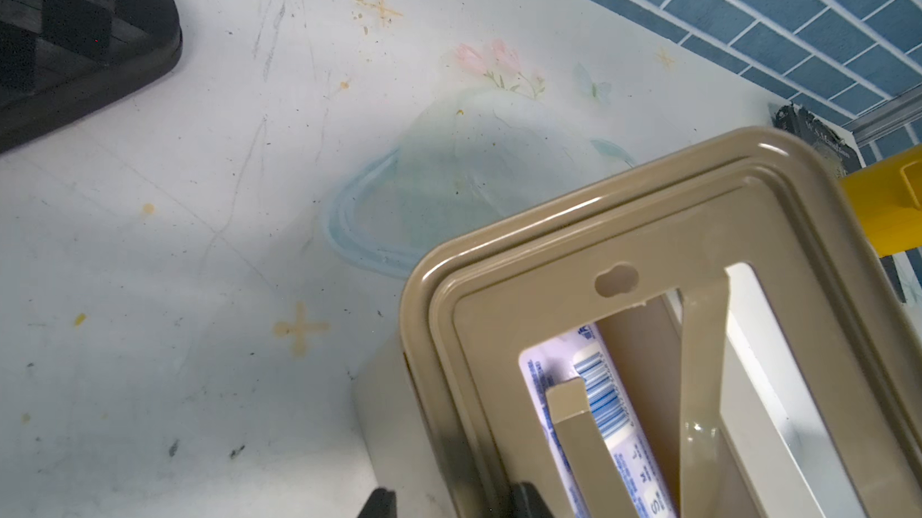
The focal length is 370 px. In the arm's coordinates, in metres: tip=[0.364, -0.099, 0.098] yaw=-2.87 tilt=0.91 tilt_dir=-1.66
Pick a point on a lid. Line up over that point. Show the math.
Lid: pixel (737, 200)
Spot straight below the gripper: (452, 491)
Gap right in the image ~ 0.068 m
Gap up in the image ~ 0.070 m
Image right, in the arm's axes = (cos(yaw), sin(yaw)) = (cos(-2.87), sin(-2.87)) = (-0.963, -0.268)
Image up, in the arm's axes = (-sin(yaw), cos(yaw)) = (0.268, -0.963)
Move = gap right * image right + gap up * image up = 0.068 * (-0.963, -0.268) + 0.070 * (0.268, -0.963) = (-0.047, -0.086) m
New position = tip + move = (0.364, -0.099) + (-0.047, -0.086) = (0.317, -0.185) m
Length of the move = sqrt((-0.047)**2 + (-0.086)**2) = 0.098 m
Lined up to begin with (within 0.02 m)? 0.098 >= 0.02, so no
